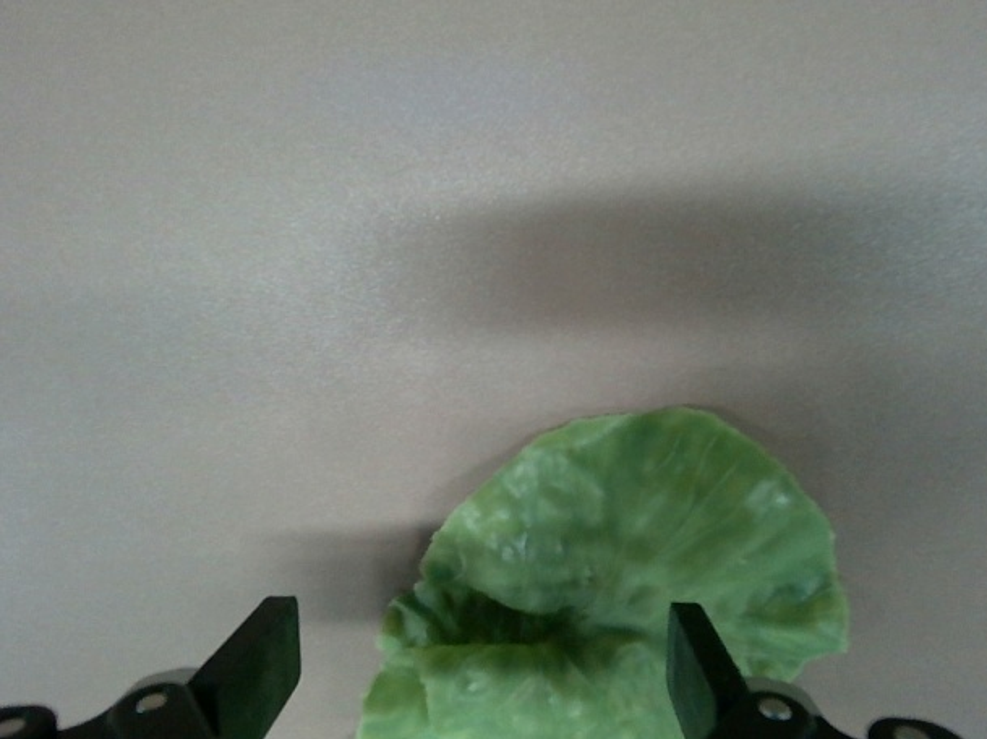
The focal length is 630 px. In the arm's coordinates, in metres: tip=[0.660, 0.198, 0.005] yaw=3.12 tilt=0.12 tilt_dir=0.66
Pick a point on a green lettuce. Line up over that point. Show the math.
Green lettuce: pixel (524, 649)
Where the gripper would land: (491, 609)
Offset right in the picture ≈ 0.009 m
Offset up in the picture ≈ -0.009 m
Picture right, in the arm's axes = (cos(yaw), sin(yaw)) = (cos(3.12), sin(3.12)) = (-1.000, 0.022)
Picture up, in the arm's axes = (-sin(yaw), cos(yaw)) = (-0.022, -1.000)
Move = offset right × picture right + offset up × picture up = 0.009 × (-1.000, 0.022) + (-0.009) × (-0.022, -1.000) = (-0.009, 0.009) m
New position = tip + move = (0.660, 0.198) + (-0.009, 0.009) = (0.651, 0.207) m
Distance to move = √((-0.009)² + 0.009²) = 0.013 m
Lined up already (within 0.02 m)? 0.013 < 0.02, so yes
